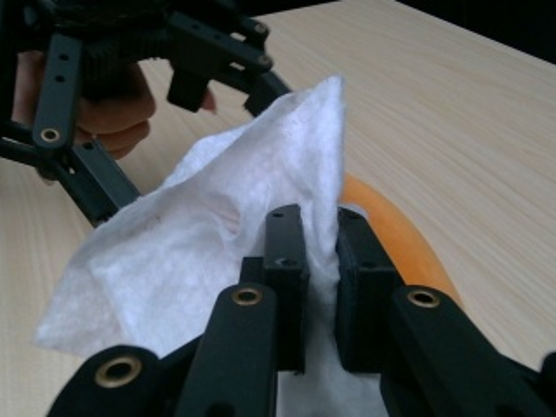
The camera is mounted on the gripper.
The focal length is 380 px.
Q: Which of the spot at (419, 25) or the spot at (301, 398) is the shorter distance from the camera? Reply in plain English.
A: Should be the spot at (301, 398).
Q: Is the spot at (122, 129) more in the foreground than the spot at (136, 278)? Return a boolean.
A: false
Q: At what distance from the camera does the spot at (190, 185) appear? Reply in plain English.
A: 10.6 cm, roughly.
